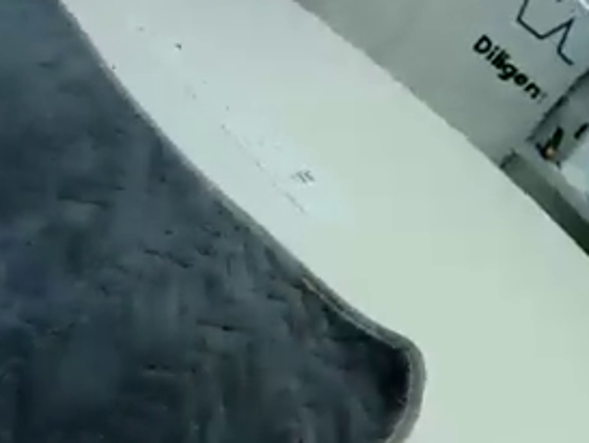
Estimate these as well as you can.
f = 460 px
1. Ranking point (292, 351) and point (113, 85) by distance from the camera, which comes out farther?
Point (113, 85)
2. Compared with point (264, 361), is point (464, 383) closer to the camera?
Nope
3. Relative to point (145, 346), how far back does point (551, 130) sit?
Approximately 194.6 cm
4. Work out how far point (39, 193) is from the camera's viewpoint.
Approximately 19.5 cm
